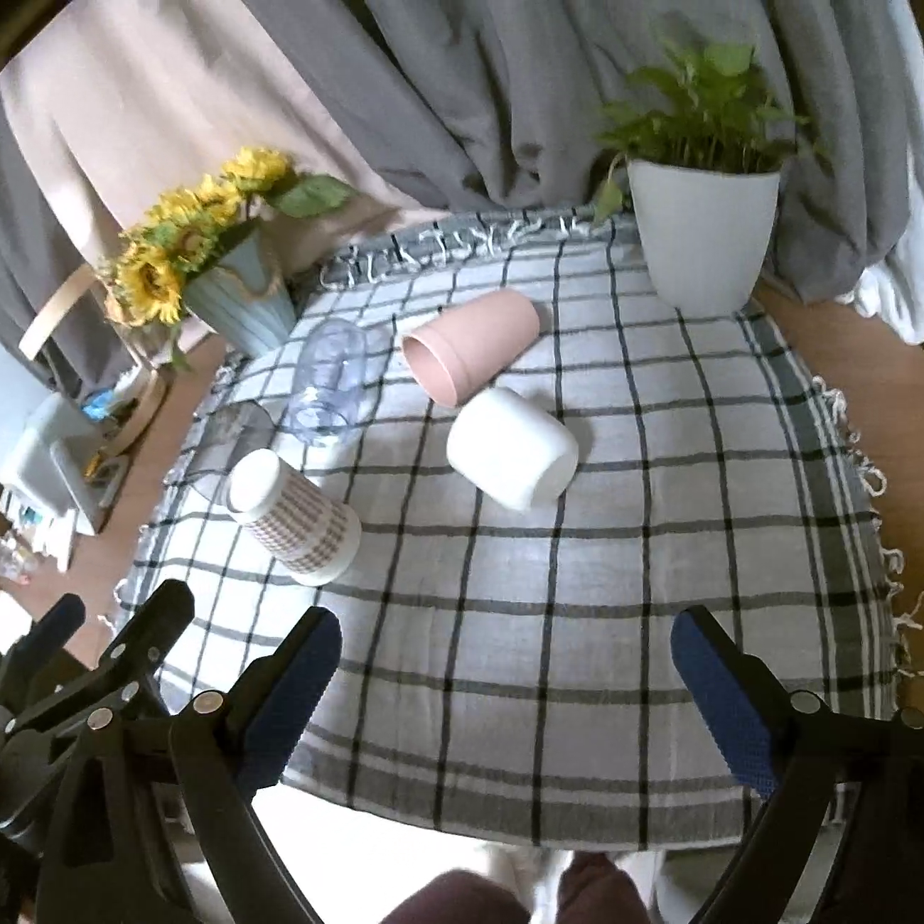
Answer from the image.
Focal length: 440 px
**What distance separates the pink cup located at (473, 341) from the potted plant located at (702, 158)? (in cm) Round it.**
25 centimetres

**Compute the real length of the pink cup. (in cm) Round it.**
12 centimetres

